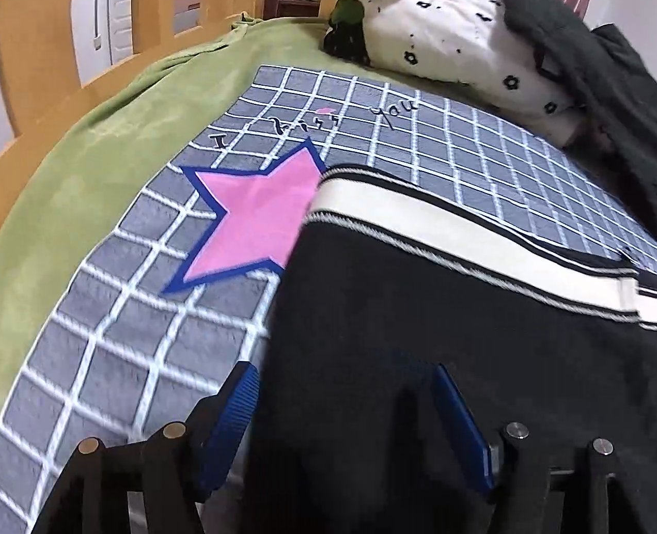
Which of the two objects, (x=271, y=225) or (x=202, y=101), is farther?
(x=202, y=101)

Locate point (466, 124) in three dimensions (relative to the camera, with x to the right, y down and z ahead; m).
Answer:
(0.177, -0.189, 0.359)

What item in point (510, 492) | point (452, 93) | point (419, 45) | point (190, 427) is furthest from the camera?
point (452, 93)

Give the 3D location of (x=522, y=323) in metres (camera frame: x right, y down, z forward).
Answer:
(0.115, 0.033, 0.162)

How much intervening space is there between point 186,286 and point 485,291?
177 mm

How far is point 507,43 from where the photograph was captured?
1.120 ft

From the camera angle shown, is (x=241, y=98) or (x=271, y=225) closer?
(x=271, y=225)

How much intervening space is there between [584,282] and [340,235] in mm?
194

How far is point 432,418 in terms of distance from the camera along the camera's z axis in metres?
0.127

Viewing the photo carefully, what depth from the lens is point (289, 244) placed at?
0.675ft

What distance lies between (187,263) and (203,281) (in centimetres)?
1.8

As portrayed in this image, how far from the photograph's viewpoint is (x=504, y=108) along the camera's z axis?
424mm

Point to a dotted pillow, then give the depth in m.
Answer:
(454, 41), 0.367 m

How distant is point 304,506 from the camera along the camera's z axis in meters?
0.098

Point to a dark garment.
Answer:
[620,103]

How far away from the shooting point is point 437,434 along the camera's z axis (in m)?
0.123

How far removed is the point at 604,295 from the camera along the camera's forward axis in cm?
18.3

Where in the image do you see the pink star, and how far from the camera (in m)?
(258, 221), 0.215 m

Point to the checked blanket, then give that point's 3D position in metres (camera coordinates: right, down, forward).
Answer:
[108, 340], at (-0.121, 0.038, 0.140)

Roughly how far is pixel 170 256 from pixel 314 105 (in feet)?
0.836

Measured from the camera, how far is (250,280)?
0.184 meters
